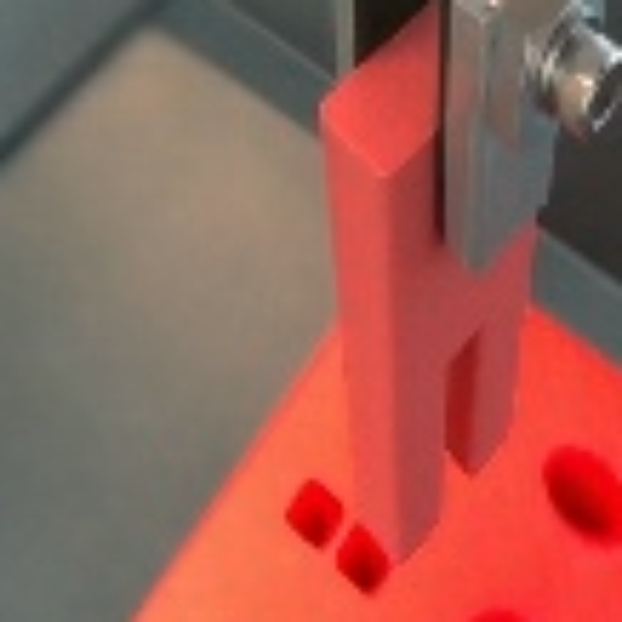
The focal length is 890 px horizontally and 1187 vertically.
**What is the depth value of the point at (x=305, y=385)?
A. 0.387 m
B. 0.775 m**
A

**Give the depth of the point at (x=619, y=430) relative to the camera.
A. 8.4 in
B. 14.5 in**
B

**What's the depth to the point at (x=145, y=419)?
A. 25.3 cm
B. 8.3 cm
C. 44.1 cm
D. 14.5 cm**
C

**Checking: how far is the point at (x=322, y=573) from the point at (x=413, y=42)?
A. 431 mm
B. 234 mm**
B

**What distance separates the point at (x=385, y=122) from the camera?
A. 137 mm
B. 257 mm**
A

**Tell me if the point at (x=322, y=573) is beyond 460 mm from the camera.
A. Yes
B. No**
B

